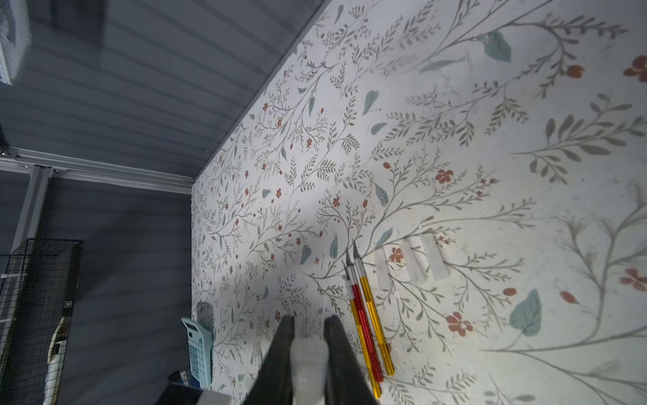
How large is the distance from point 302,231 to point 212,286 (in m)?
0.388

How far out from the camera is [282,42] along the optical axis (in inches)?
17.97

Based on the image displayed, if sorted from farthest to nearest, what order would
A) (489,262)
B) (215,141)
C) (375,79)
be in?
(215,141), (375,79), (489,262)

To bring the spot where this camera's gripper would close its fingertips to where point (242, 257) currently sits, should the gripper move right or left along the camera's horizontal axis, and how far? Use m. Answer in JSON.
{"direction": "left", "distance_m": 0.158}

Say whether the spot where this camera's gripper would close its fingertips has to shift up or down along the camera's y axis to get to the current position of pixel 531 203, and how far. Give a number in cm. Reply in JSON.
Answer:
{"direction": "up", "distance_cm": 4.8}

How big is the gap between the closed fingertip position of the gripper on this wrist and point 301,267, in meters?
0.269

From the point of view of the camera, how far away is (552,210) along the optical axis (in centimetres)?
16.6

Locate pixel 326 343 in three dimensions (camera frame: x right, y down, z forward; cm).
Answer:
(0.4, 4.4, 7.4)

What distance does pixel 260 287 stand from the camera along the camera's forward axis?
1.435 ft

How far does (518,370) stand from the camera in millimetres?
170

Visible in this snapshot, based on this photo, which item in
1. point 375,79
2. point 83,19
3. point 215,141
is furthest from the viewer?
point 215,141

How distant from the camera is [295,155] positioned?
40.3cm

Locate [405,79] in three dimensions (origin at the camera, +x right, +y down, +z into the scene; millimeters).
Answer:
(107, -129, 262)

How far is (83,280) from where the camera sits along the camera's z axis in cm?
61.2

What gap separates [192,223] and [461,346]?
0.812 m

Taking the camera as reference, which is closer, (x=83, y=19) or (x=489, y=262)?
(x=489, y=262)

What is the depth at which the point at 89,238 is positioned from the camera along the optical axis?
655 mm

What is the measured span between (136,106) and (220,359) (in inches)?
23.52

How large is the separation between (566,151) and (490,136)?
0.160 ft

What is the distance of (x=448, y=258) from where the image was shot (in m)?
0.212

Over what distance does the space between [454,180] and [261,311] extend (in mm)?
378

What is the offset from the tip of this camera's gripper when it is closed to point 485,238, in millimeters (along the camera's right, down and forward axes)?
(147, -19, 98)

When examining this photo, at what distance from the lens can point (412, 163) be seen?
247 millimetres

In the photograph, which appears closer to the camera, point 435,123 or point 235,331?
point 435,123

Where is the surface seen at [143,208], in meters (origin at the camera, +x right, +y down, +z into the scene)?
(-0.575, 0.030, 0.769)

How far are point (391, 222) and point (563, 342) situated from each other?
0.485 feet
